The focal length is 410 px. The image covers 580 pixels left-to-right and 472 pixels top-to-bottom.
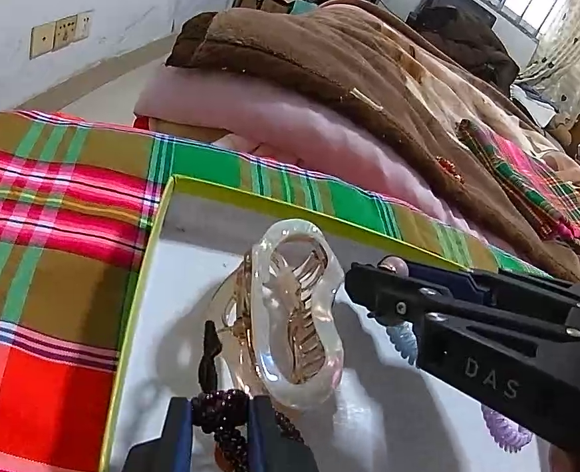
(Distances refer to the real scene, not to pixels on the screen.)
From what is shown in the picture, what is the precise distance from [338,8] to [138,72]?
2.535 ft

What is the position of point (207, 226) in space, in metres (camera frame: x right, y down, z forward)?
(-0.042, -0.005, 0.209)

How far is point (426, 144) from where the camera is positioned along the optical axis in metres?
0.545

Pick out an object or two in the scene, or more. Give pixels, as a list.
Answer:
- dark beaded bracelet [224,419]
- purple coil tie [500,432]
- pale blue coil hair tie [404,342]

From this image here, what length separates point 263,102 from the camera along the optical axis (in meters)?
0.414

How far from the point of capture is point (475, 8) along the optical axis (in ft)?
6.627

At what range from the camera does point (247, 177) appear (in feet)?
0.857

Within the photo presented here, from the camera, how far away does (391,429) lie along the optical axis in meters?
0.178

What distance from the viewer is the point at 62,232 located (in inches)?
6.87

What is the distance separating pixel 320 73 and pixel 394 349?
0.326 metres

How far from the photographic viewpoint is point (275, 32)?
0.445 m

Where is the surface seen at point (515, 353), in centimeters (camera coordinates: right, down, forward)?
(6.8, 3.0, 10.4)

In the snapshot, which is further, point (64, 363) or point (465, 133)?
point (465, 133)

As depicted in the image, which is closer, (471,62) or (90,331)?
(90,331)

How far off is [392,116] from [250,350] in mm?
403

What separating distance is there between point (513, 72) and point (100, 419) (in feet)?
8.640

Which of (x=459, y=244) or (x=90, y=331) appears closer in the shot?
(x=90, y=331)

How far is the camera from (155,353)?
15.6 centimetres
